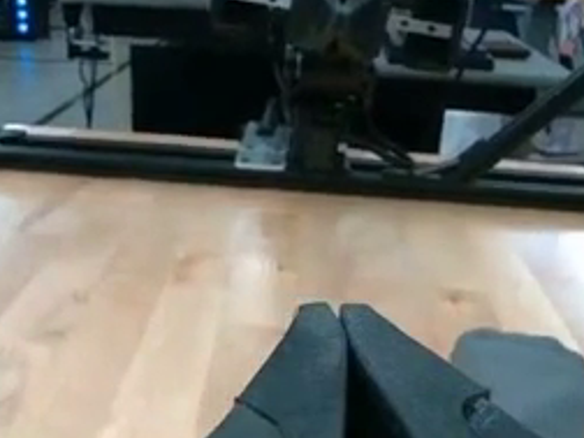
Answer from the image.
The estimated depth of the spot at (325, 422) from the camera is 0.071 m.
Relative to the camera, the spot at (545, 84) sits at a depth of 1.082 m.
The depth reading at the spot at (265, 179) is 0.753 m.
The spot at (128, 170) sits 0.752 m from the camera.
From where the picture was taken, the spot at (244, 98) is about 1.324 m away.
